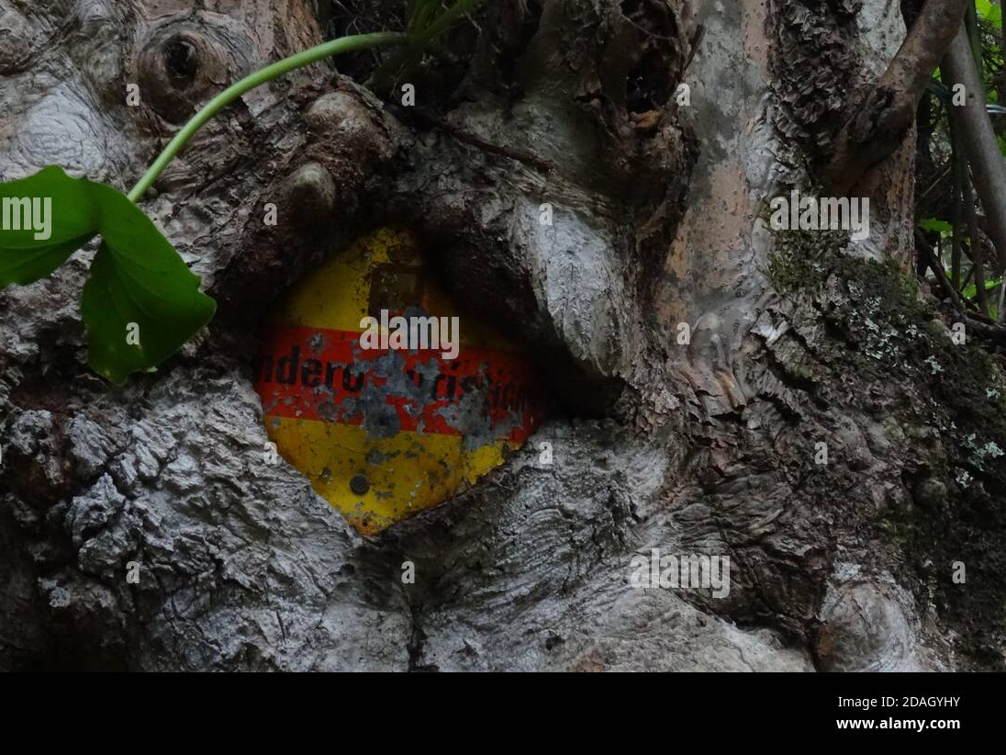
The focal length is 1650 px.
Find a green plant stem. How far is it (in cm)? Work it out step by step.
Location: (252, 84)
Opposite edges: (128, 193), (397, 32)
Apparent span = √((397 − 128)² + (193 − 32)²) = 313 px
Actual span ≈ 14.0 cm
Distance from the camera = focal length × actual span / apparent span = 1650 × 14.0 / 313 = 73.8 cm
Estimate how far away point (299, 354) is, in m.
0.799
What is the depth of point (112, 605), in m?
0.738
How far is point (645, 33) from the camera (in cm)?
78.0
